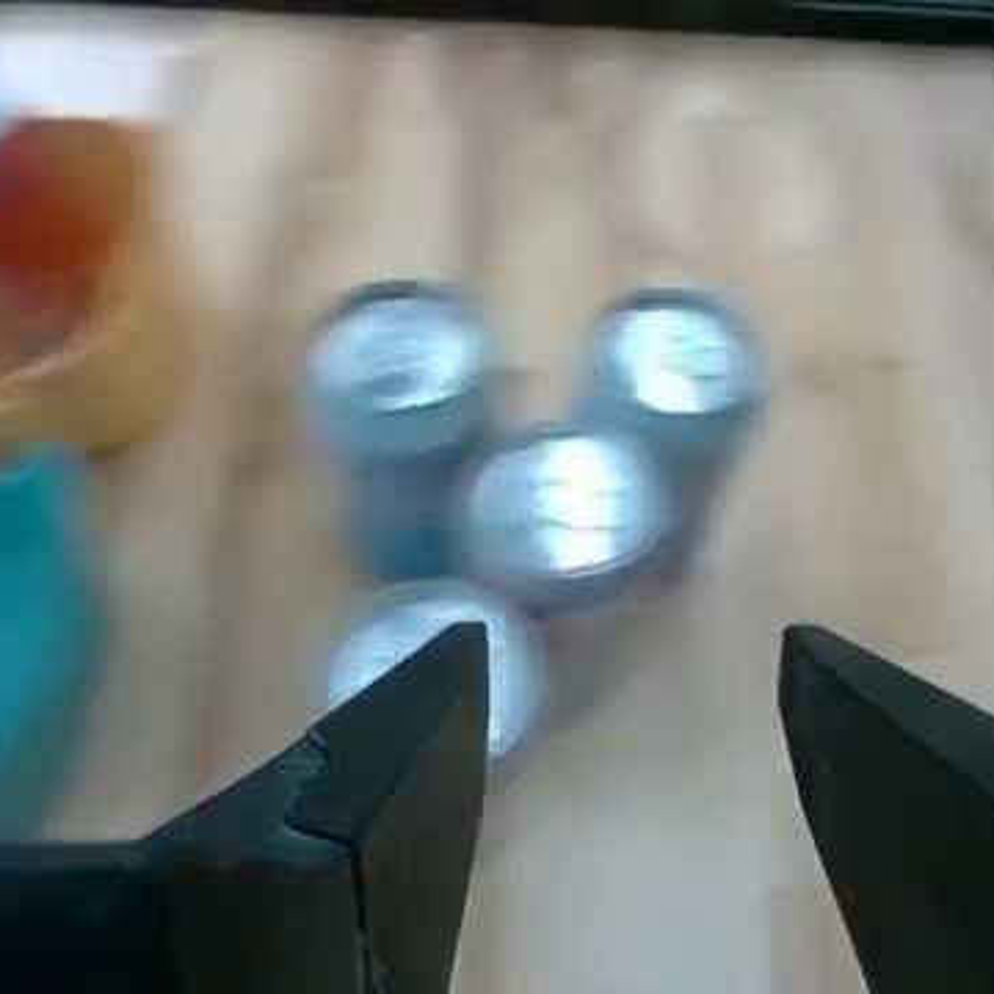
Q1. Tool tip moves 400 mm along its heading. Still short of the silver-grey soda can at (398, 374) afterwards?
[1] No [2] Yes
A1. 1

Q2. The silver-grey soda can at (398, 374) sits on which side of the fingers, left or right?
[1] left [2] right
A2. 1

